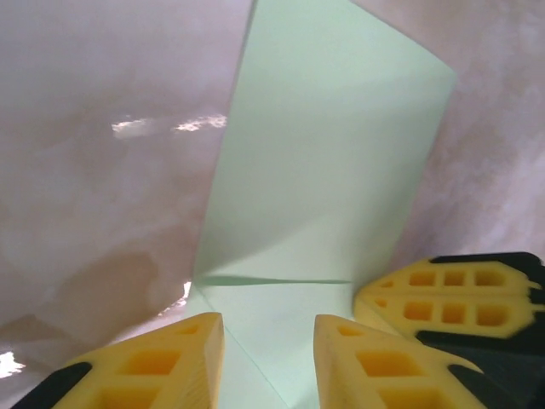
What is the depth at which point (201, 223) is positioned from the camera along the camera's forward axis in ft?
0.332

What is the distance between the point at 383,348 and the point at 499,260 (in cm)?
8.5

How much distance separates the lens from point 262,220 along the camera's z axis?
0.113 metres

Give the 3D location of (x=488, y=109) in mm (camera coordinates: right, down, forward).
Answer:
(117, -52, 175)

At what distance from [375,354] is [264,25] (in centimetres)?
9.2

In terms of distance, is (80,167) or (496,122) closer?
(80,167)

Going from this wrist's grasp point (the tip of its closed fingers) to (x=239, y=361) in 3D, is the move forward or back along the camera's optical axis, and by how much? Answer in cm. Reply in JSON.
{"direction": "forward", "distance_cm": 2.9}

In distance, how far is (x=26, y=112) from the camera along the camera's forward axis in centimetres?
7.2

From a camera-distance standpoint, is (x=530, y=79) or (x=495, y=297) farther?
(x=530, y=79)

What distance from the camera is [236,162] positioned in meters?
0.103

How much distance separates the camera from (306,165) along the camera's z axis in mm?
118

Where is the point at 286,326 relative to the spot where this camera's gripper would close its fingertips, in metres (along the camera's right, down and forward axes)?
(0.007, 0.013, 0.038)

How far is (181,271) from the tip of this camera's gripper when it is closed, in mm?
31

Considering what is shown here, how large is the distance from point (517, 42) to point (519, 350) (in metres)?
0.164

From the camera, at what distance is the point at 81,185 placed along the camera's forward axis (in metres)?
0.081

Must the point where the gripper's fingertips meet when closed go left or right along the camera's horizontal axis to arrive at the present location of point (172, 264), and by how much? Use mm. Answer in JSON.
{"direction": "left", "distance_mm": 29}

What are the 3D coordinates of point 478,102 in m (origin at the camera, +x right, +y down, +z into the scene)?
(0.107, -0.053, 0.168)

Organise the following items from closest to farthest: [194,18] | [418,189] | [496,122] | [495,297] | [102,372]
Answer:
[102,372]
[194,18]
[495,297]
[418,189]
[496,122]

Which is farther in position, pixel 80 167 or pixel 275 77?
pixel 275 77

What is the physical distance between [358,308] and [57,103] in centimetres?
12.9

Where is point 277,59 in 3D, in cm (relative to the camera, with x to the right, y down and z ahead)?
(0.3, -4.5, 10.2)

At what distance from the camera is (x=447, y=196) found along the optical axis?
6.80 inches

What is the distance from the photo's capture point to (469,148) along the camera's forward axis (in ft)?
0.570

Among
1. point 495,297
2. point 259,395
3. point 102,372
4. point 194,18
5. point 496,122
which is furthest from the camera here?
point 496,122

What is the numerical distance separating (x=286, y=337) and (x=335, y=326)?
5.7 cm

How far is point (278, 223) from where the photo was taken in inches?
4.60

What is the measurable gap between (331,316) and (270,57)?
0.077 metres
